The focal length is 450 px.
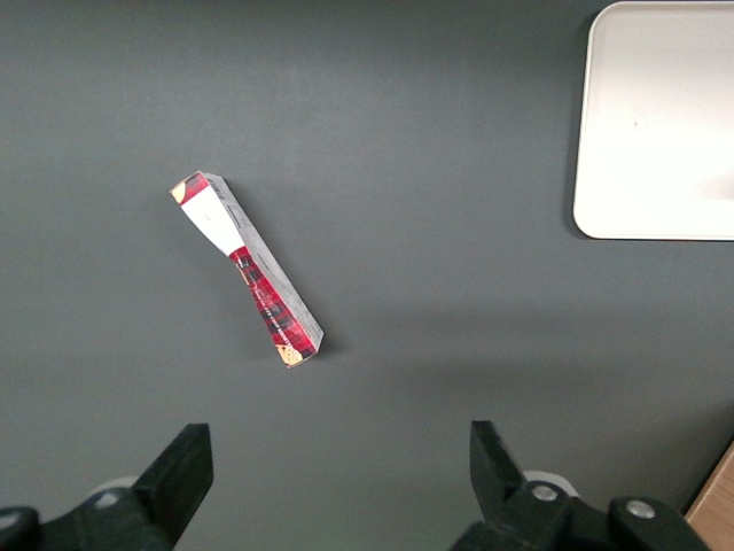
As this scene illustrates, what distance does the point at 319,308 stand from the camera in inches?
22.83

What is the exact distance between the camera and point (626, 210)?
21.50 inches

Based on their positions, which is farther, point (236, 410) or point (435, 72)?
point (236, 410)

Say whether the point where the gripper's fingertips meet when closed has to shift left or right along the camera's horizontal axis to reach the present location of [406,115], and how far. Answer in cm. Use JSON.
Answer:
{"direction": "right", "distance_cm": 5.6}

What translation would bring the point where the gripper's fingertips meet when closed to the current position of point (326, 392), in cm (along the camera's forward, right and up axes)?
(43.7, -4.7, -9.7)

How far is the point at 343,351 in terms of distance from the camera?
58.9 cm

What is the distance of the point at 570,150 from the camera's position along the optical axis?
0.538 metres

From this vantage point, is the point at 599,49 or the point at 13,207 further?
the point at 13,207

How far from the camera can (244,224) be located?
531 mm

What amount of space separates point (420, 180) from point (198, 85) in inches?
11.49

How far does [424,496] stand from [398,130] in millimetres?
496

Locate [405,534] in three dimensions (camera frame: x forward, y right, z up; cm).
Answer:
(63.7, 5.1, -36.4)

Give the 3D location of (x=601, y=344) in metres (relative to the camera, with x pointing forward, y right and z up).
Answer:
(0.580, 0.303, -0.083)

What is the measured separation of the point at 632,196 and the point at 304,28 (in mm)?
445

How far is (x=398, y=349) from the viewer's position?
0.587 meters

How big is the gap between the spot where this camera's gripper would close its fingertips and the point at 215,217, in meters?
0.368

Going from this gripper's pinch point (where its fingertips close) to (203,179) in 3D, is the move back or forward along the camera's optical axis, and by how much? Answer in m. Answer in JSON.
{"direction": "forward", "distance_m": 0.312}

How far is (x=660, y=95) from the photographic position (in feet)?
1.714

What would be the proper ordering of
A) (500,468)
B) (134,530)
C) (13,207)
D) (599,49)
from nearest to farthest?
(134,530) → (500,468) → (599,49) → (13,207)

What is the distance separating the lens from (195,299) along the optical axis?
582mm

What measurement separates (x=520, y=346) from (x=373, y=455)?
25.0cm

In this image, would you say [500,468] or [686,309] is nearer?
[500,468]

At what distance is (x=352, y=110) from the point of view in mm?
536

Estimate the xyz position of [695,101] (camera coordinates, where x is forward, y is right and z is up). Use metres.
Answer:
(0.522, 0.384, 0.212)

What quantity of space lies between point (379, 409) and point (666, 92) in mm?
527

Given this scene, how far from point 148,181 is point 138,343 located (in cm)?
21.5

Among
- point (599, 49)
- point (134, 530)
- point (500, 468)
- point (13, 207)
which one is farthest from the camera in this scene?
point (13, 207)
